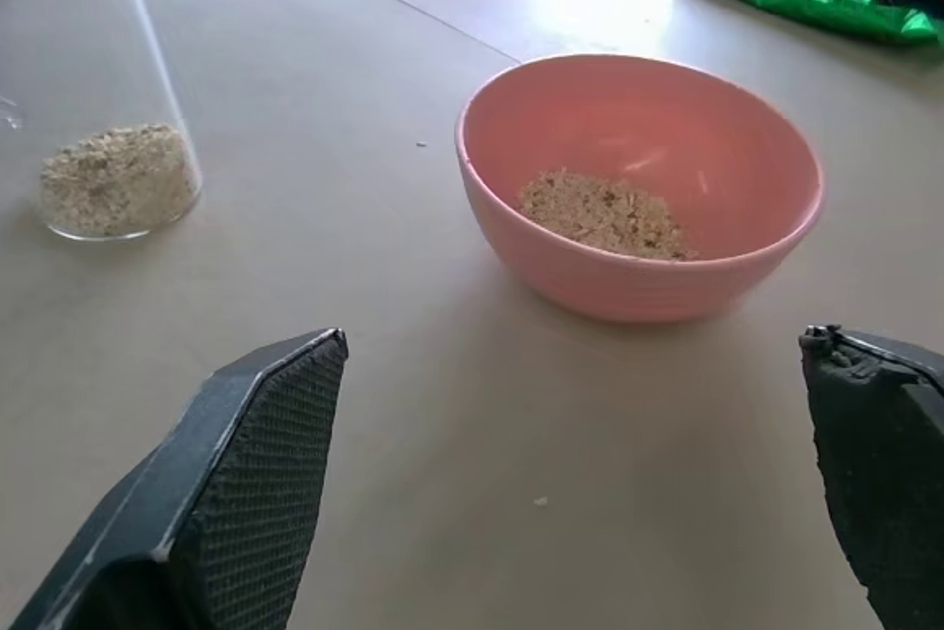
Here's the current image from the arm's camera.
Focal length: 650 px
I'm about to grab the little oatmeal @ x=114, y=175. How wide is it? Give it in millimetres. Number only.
41
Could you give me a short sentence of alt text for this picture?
Two dark gripper fingers reach toward a pink bowl and a clear container, each holding some beige flakes, on a pale surface.
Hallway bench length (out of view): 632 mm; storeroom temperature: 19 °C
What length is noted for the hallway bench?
The hallway bench is noted as 632 mm long.
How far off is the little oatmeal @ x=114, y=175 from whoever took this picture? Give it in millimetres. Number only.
246
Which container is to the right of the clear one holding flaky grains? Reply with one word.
Bowl
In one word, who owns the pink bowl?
Unknown
